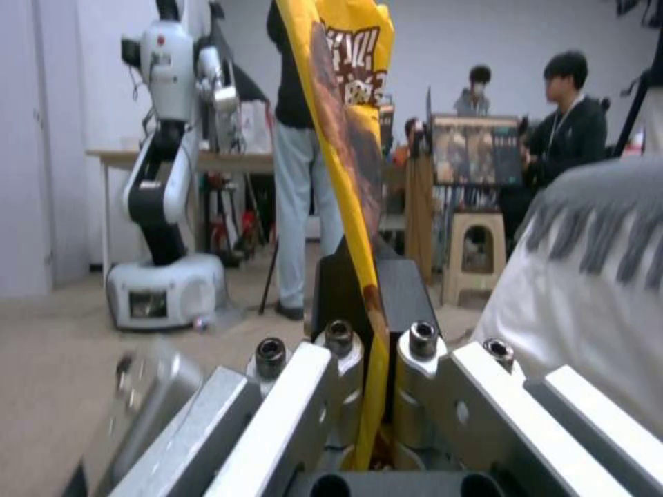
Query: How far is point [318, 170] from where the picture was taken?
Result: 159.7 centimeters.
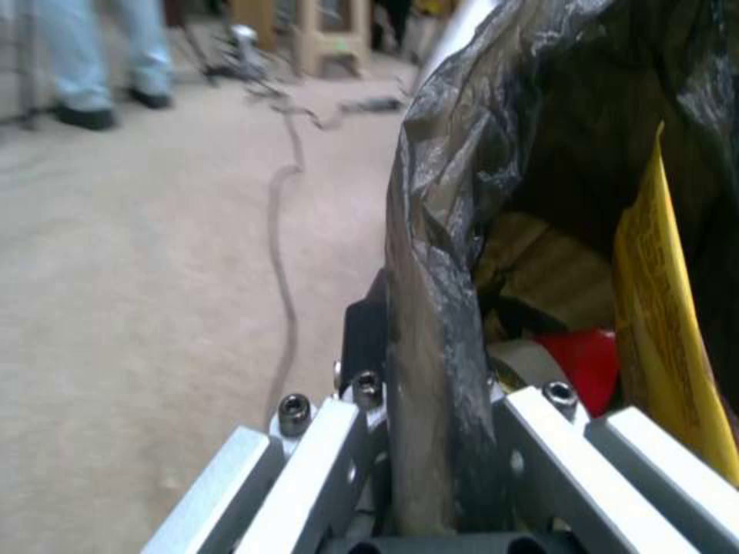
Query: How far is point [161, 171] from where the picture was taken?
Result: 102.0 centimeters.
